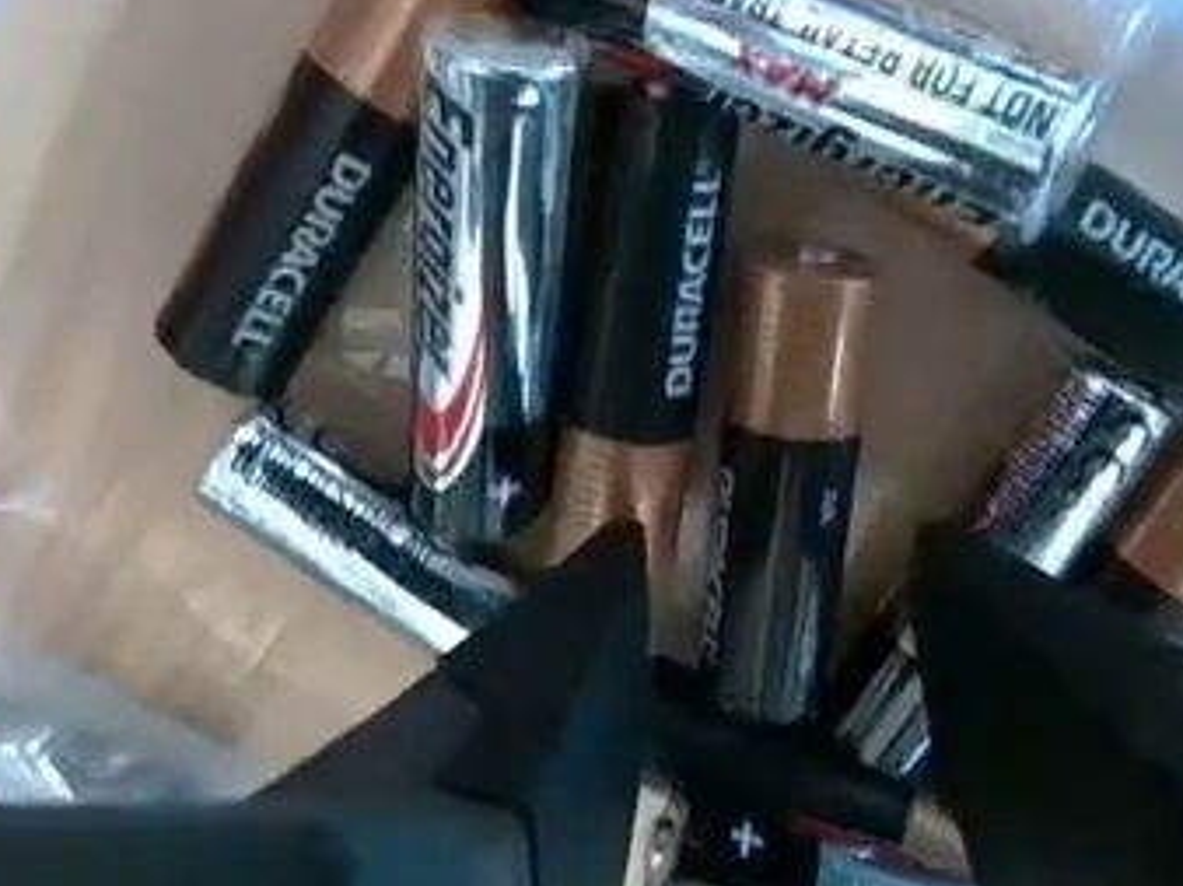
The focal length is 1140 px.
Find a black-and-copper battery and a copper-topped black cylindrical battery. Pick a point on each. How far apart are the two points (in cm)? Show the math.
Black-and-copper battery: pixel (806, 285), depth ~ 10.2 cm
Copper-topped black cylindrical battery: pixel (659, 134), depth ~ 10.1 cm
Difference in the image plane ~ 1.9 cm
Depth difference = 10.2 - 10.1 = 0.1 cm
Straight-line distance = sqrt(difference in the image plane**2 + depth difference**2) = sqrt(1.9**2 + 0.1**2) = 1.9 cm
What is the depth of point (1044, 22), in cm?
11.0
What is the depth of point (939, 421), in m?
0.119
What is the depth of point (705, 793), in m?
0.113
